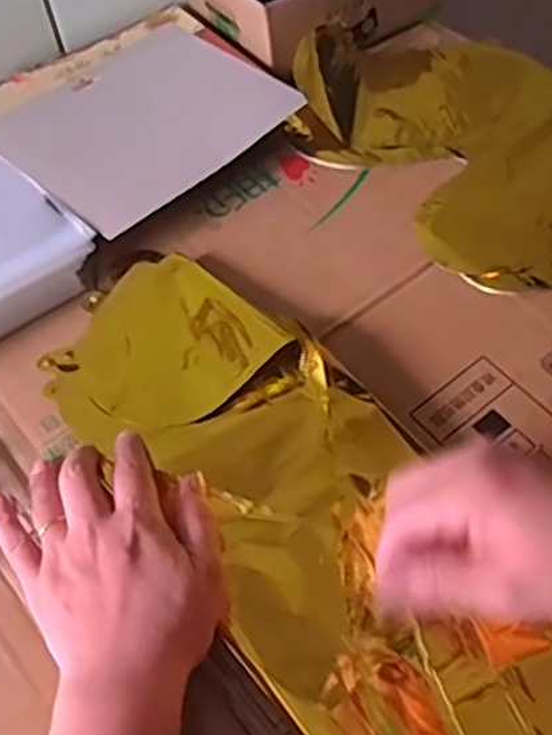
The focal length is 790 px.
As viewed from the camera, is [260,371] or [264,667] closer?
[264,667]

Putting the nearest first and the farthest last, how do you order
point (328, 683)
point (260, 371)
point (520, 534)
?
point (520, 534), point (328, 683), point (260, 371)

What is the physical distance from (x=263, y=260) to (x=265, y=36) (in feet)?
0.654

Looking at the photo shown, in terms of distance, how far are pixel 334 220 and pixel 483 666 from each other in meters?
0.319

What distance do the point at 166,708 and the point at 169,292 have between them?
265 millimetres

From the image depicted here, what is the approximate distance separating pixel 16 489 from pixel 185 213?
0.757 feet

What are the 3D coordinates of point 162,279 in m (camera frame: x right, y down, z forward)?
(-0.074, -0.058, 0.526)

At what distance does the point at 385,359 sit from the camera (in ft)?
1.601

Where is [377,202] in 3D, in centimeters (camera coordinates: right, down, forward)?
(7.4, -12.0, 57.2)

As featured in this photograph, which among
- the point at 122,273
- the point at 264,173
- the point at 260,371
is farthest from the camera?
the point at 264,173

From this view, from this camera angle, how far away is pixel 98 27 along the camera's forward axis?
68.8cm

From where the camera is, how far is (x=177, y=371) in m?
0.490

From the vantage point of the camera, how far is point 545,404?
1.544 ft

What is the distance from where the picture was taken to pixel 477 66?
25.63 inches

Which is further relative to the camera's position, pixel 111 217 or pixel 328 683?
pixel 111 217

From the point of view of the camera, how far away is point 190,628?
36.9cm

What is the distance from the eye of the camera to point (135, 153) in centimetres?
58.4

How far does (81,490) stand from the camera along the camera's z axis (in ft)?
1.341

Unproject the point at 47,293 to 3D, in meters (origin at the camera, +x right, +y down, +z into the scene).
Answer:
(-0.149, -0.048, 0.529)

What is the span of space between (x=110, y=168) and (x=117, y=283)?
0.309ft

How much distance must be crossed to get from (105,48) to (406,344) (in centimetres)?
37.5

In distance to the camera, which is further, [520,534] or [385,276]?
[385,276]

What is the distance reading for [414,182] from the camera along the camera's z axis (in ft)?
1.912
